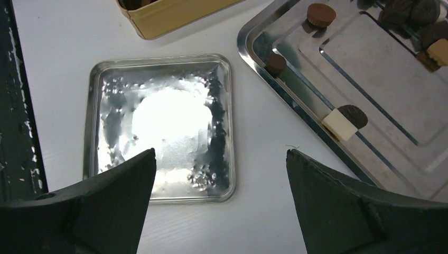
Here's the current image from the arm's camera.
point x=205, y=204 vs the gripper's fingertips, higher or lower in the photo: lower
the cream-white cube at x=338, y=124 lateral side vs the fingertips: right
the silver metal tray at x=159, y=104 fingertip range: 173 millimeters
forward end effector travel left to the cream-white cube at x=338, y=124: 90 millimeters
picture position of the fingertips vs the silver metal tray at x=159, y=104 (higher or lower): lower
